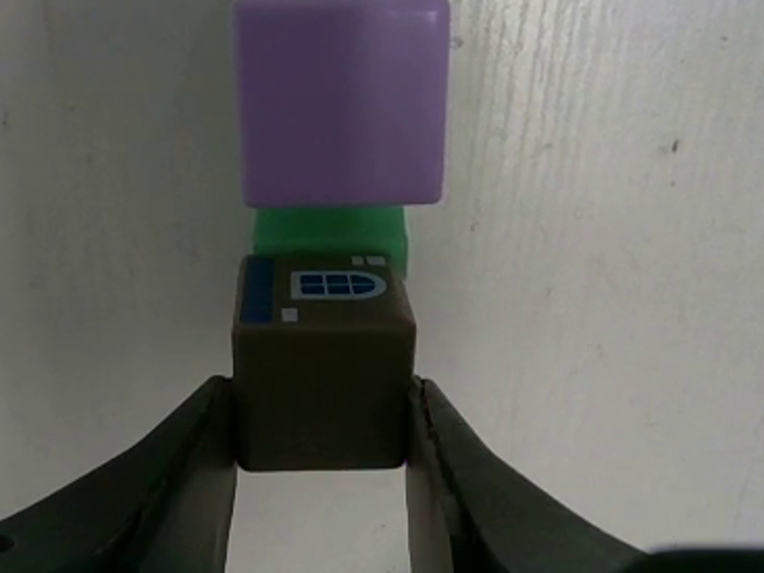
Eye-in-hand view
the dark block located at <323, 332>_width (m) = 0.029
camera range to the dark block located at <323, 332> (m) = 0.129
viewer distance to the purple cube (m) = 0.109
